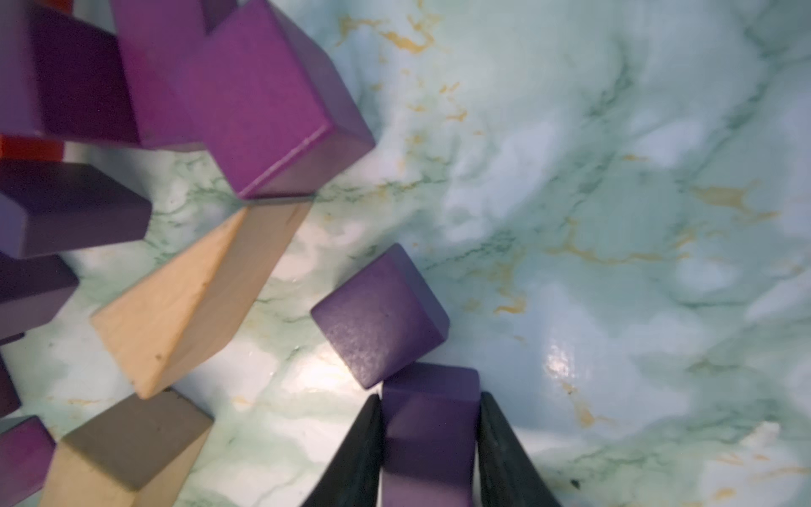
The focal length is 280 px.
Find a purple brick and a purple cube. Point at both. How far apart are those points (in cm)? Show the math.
Purple brick: at (432, 395), depth ≈ 8.2 cm
Purple cube: at (381, 317), depth ≈ 8.0 cm
Offset in the image plane ≈ 2.5 cm
Depth offset = 8.2 - 8.0 = 0.2 cm
Straight-line distance = √(offset in the image plane² + depth offset²) = √(2.5² + 0.2²) = 2.5 cm
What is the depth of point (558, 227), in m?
0.085
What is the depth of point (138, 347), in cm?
7.5
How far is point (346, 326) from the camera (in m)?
0.082
